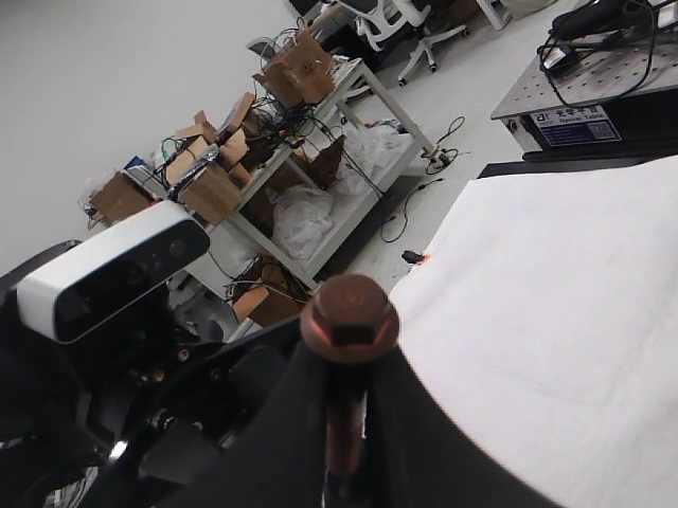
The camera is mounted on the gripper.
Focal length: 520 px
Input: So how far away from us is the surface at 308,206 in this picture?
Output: Roughly 274.5 centimeters.
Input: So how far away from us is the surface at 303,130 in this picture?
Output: Roughly 250.0 centimeters.
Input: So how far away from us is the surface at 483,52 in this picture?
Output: Roughly 335.5 centimeters.
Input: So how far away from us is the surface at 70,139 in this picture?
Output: Roughly 364.2 centimeters.
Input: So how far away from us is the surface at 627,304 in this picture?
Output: Roughly 49.6 centimeters.
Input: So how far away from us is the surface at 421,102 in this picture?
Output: Roughly 355.9 centimeters.
